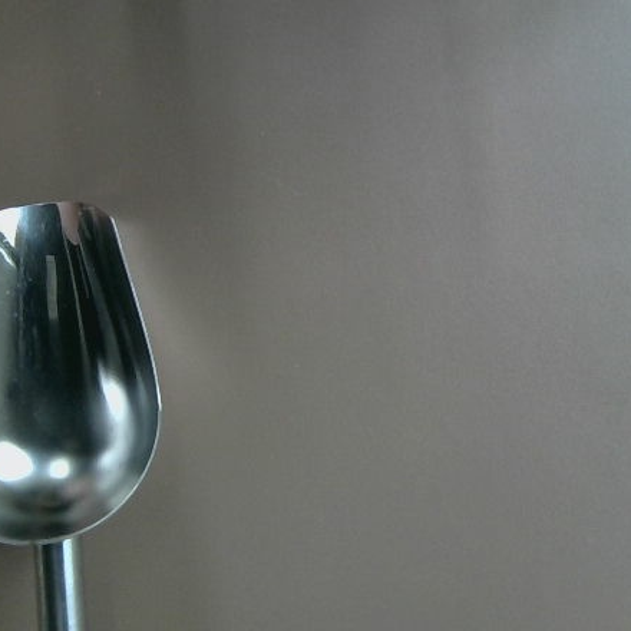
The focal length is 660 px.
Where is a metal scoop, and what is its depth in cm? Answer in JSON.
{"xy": [40, 426], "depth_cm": 29.3}
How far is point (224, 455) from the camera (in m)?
0.323
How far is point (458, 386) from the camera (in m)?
0.333
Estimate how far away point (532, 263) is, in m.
0.336
